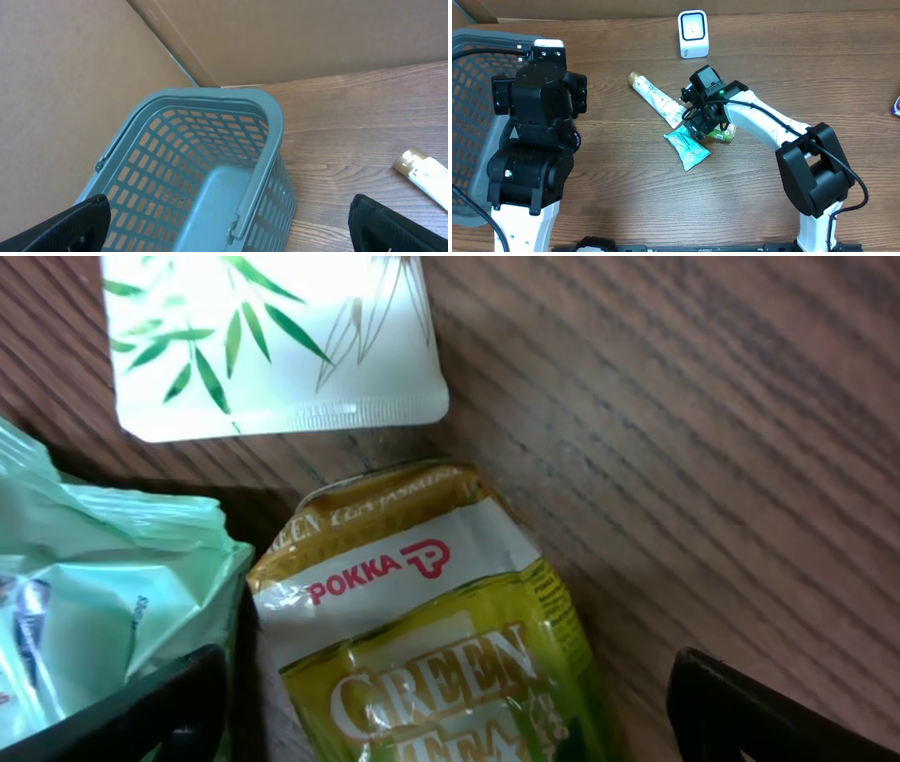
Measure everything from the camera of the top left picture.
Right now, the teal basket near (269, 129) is 16.9 cm from the gripper tips.
